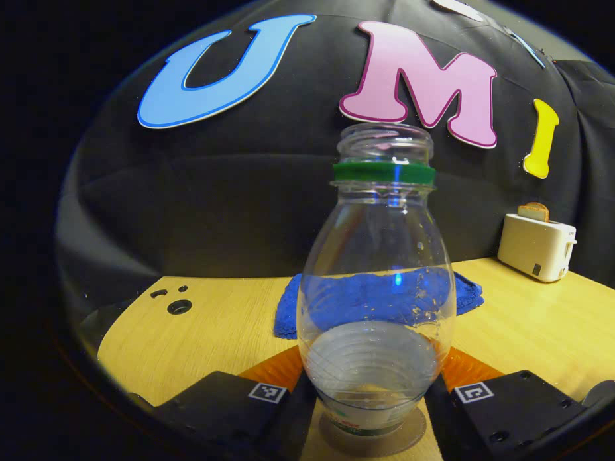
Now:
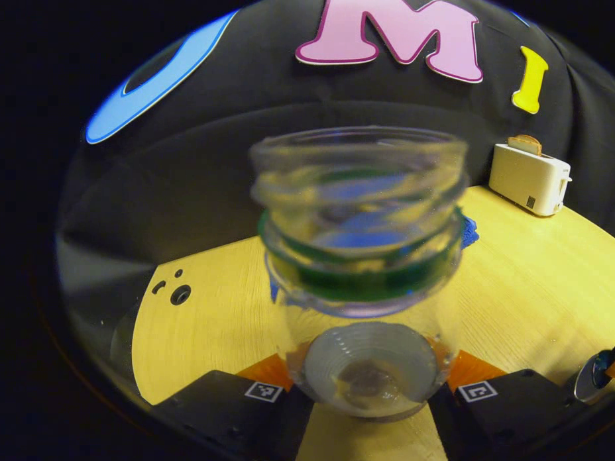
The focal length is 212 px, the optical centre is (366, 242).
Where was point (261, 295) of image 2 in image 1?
[263, 326]
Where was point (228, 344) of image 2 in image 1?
[215, 361]
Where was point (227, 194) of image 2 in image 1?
[255, 228]
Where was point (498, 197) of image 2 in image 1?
[505, 267]
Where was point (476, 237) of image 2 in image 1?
[481, 301]
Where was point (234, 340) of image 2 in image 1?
[224, 359]
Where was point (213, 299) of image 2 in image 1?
[212, 320]
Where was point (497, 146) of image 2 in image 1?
[507, 216]
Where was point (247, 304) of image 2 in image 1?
[246, 331]
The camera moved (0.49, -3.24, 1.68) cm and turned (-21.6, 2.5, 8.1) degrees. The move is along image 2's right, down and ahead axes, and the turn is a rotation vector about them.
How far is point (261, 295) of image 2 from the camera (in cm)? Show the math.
Match in image 1: (263, 326)
Lens distortion: too large to triangulate
Depth ≈ 27.8 cm
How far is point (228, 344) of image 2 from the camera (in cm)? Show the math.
Match in image 1: (215, 361)
Lens distortion: too large to triangulate
Depth ≈ 20.6 cm
